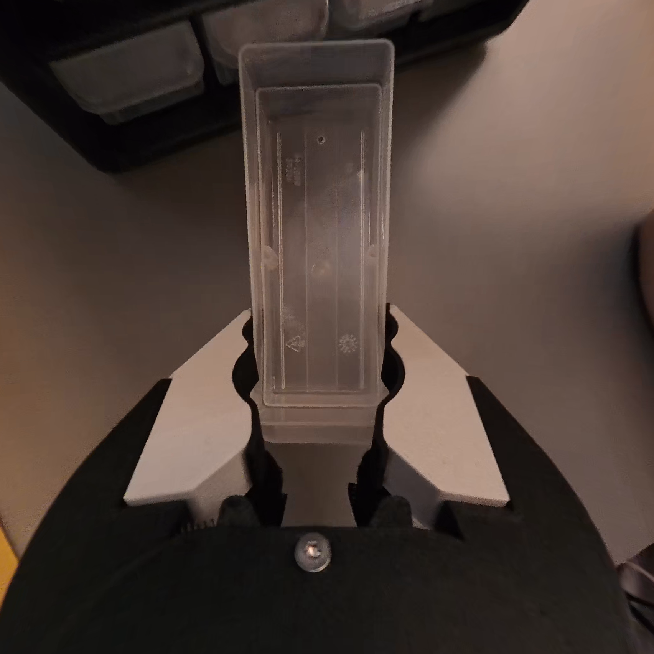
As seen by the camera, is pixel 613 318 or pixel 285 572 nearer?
pixel 285 572

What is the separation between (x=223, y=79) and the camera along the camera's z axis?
0.163 meters

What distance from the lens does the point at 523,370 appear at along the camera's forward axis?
211 mm

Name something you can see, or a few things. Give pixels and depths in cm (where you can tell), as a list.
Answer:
- clear plastic drawer [315, 223]
- black cabinet [86, 128]: 13.7 cm

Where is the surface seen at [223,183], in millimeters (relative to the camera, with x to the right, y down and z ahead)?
(-61, -84, 185)

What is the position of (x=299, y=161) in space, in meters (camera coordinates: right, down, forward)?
(-0.013, -0.075, 0.144)

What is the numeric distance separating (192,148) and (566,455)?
12.34 inches

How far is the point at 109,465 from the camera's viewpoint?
0.217ft

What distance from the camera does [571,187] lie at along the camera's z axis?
0.222 meters

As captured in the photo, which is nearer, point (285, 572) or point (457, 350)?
point (285, 572)

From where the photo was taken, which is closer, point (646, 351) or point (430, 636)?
point (430, 636)

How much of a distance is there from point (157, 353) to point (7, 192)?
115 millimetres

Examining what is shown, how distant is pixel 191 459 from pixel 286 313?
9.1cm

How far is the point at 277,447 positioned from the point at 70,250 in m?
0.161

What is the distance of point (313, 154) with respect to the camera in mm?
143

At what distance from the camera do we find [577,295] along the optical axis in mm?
220

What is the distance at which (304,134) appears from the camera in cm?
14.2

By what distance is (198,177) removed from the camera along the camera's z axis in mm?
183
